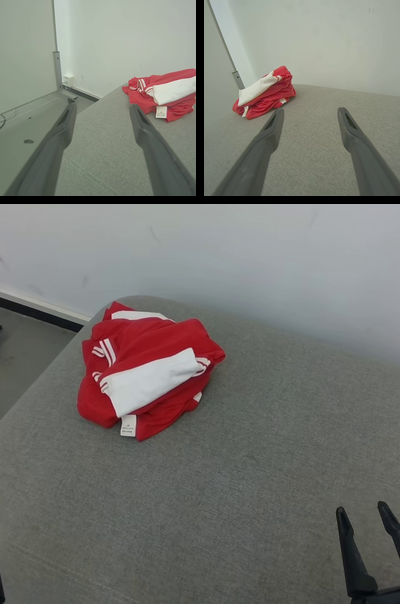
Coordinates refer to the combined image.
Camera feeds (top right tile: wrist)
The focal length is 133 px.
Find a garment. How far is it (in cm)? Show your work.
Pixel: (264, 92)
Endpoints: (235, 112), (291, 80)
Size in the image = √((291 - 235)² + (112 - 80)²) = 64 px
Actual size ≈ 20.2 cm
Depth = focal length · actual size / size in the image = 133 · 20.2 / 64 = 42.0 cm
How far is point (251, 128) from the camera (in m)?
0.347
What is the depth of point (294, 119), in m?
0.335
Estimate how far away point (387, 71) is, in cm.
53.0
